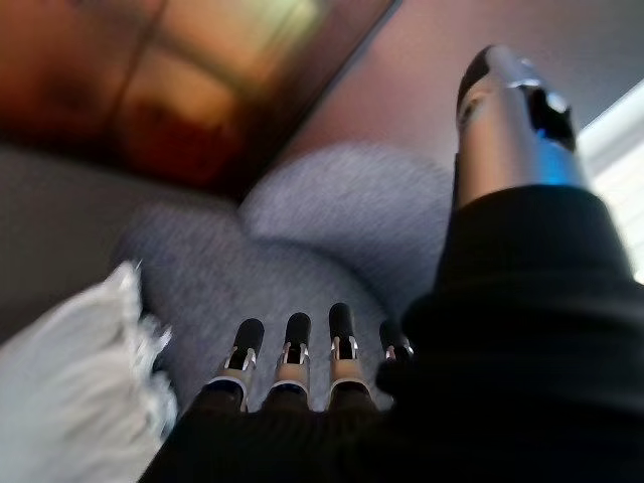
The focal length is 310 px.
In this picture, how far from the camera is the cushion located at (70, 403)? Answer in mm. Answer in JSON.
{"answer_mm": 271}
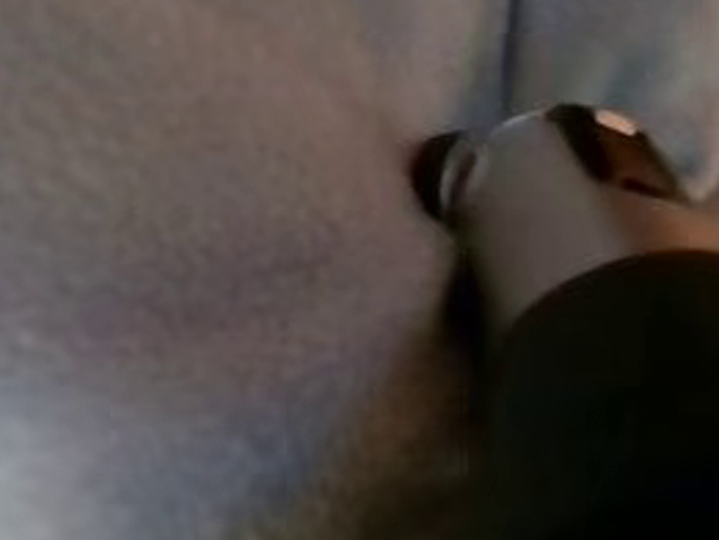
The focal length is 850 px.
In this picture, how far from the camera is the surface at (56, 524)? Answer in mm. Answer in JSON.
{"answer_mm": 63}
